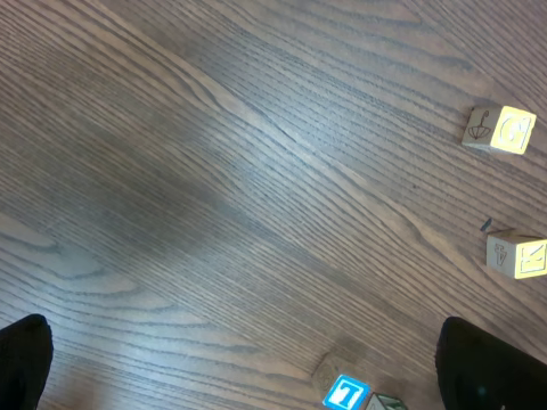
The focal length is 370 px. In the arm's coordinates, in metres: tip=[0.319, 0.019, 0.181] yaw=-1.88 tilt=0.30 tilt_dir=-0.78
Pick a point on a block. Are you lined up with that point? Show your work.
Block: pixel (497, 132)
Spot straight below the gripper: (204, 203)
Error right in the image ≈ 0.211 m
Error up in the image ≈ 0.055 m
Image right, in the arm's axes = (cos(yaw), sin(yaw)) = (cos(-1.88), sin(-1.88)) = (-0.304, -0.953)
Image up, in the arm's axes = (-sin(yaw), cos(yaw)) = (0.953, -0.304)
Move = error right × image right + error up × image up = 0.211 × (-0.304, -0.953) + 0.055 × (0.953, -0.304) = (-0.012, -0.218) m
New position = tip + move = (0.319, 0.019) + (-0.012, -0.218) = (0.307, -0.199) m
Length of the move = √((-0.012)² + (-0.218)²) = 0.218 m
Lined up (within 0.02 m)? 0.218 ≥ 0.02, so no
